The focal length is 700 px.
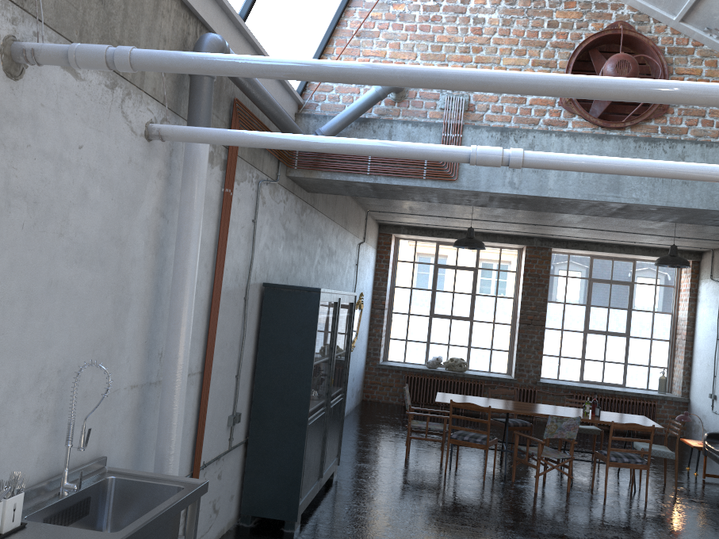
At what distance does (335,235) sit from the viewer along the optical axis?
34.3 ft

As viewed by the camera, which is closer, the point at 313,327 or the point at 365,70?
the point at 365,70

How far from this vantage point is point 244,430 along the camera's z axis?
672 centimetres

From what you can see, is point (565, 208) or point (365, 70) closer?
point (365, 70)

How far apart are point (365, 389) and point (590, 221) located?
631 cm

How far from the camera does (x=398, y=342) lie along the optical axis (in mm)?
16168

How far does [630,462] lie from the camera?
8961mm

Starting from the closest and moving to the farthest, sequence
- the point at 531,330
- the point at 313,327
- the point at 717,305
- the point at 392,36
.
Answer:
the point at 313,327 < the point at 392,36 < the point at 717,305 < the point at 531,330

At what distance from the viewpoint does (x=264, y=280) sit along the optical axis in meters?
6.90

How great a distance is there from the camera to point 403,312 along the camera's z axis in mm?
16188

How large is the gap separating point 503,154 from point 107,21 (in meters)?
2.18

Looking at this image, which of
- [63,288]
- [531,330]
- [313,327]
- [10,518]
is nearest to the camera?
[10,518]

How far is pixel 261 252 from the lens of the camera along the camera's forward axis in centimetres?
670

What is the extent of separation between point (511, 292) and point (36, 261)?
13.6 metres

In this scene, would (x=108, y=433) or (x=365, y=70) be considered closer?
(x=365, y=70)

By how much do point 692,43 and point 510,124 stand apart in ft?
6.40

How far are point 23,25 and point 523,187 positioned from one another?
503 centimetres

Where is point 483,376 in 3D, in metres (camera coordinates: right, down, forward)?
(2.65, 2.28, 15.01)

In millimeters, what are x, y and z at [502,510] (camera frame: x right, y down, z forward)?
(1616, 2732, 7927)

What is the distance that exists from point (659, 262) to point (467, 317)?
249 inches

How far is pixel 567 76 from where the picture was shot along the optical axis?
2.57 m

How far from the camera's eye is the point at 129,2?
3809 millimetres

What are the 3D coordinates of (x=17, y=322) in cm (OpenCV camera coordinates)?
(-150, 23, 312)
